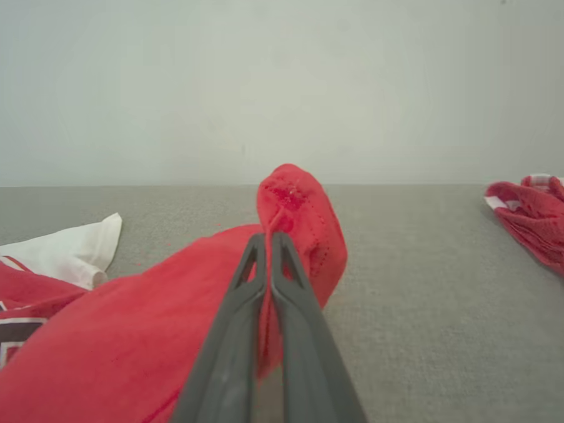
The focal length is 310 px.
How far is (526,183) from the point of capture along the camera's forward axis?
0.29 m

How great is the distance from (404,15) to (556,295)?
0.41m

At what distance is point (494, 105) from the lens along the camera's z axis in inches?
18.95

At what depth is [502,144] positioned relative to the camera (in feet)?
1.65

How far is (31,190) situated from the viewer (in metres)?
0.45

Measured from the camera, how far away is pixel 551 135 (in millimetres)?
487

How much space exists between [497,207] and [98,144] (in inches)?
25.82

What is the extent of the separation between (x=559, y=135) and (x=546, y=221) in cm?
36.3

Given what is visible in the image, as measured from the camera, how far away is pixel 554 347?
0.18m

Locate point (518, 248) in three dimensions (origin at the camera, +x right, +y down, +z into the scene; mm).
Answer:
(207, 33, 263)

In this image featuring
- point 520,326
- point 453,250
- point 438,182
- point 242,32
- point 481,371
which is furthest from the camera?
point 438,182

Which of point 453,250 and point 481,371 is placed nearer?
point 481,371

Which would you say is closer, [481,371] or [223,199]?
[481,371]

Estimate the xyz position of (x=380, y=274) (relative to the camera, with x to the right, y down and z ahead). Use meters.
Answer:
(0.079, 0.051, 0.244)

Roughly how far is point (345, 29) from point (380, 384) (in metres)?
0.47

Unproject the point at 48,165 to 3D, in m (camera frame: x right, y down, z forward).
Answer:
(-0.489, -0.097, 0.638)

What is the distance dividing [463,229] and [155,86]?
1.691ft

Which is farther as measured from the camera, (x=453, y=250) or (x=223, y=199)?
(x=223, y=199)

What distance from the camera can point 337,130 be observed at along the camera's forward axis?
53.2 centimetres

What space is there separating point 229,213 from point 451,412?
0.27m

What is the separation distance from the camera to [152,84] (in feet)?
1.76

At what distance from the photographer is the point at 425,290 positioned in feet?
0.74

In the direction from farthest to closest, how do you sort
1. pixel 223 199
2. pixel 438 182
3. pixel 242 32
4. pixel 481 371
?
pixel 438 182 → pixel 242 32 → pixel 223 199 → pixel 481 371
